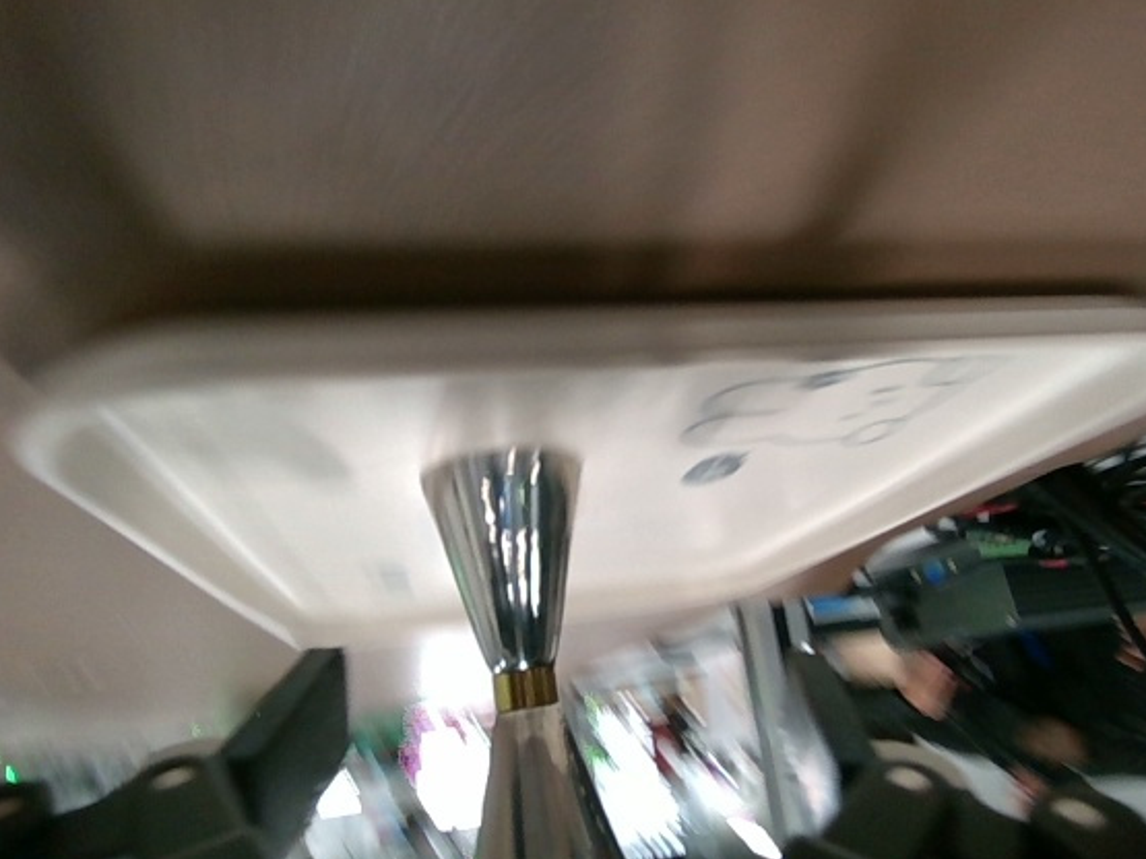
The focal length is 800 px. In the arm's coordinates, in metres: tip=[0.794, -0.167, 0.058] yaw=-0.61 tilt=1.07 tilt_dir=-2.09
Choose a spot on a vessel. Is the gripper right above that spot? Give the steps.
Vessel: pixel (502, 558)
Spot straight below the gripper: (525, 436)
Error right in the image ≈ -0.012 m
Error up in the image ≈ -0.019 m
Image right, in the arm's axes = (cos(yaw), sin(yaw)) = (cos(-0.61), sin(-0.61)) = (0.820, -0.573)
Image up, in the arm's axes = (-sin(yaw), cos(yaw)) = (0.573, 0.820)
Move = error right · image right + error up · image up = -0.012 · (0.820, -0.573) + (-0.019) · (0.573, 0.820) = (-0.021, -0.009) m
New position = tip + move = (0.794, -0.167) + (-0.021, -0.009) = (0.773, -0.176) m
Length of the move = √((-0.021)² + (-0.009)²) = 0.023 m
Lined up (within 0.02 m)? 0.023 ≥ 0.02, so no
